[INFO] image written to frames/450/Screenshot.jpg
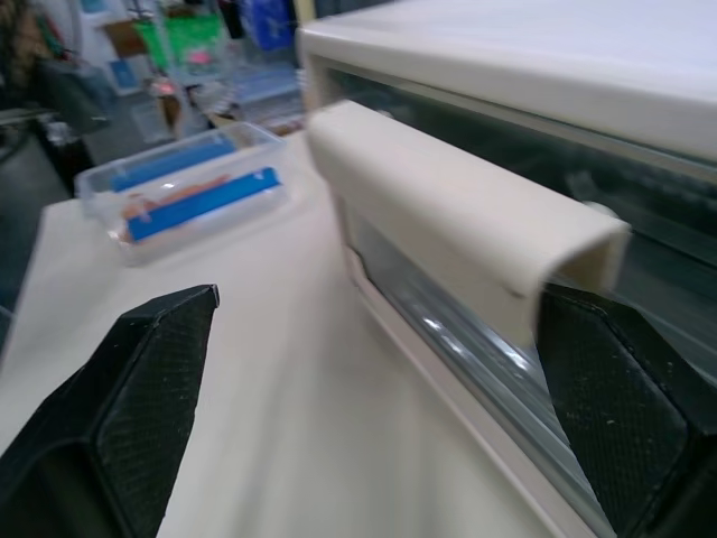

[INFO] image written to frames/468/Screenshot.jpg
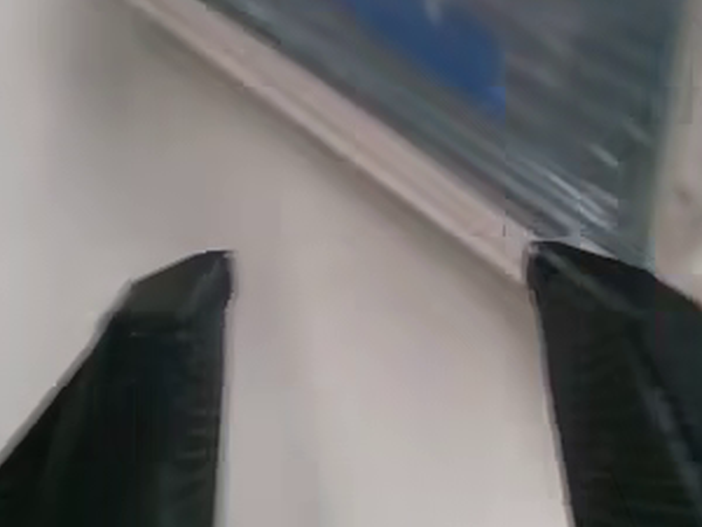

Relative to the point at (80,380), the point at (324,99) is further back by 0.231 m.
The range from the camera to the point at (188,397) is 0.076 m.
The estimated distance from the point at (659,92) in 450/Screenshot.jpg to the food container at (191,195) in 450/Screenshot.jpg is 0.402 m.
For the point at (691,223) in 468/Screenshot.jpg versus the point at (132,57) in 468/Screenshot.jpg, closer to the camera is the point at (691,223) in 468/Screenshot.jpg.
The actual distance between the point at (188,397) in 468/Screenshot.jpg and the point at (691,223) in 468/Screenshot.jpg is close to 0.164 m.
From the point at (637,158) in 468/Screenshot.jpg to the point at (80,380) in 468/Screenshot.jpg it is 0.167 m.
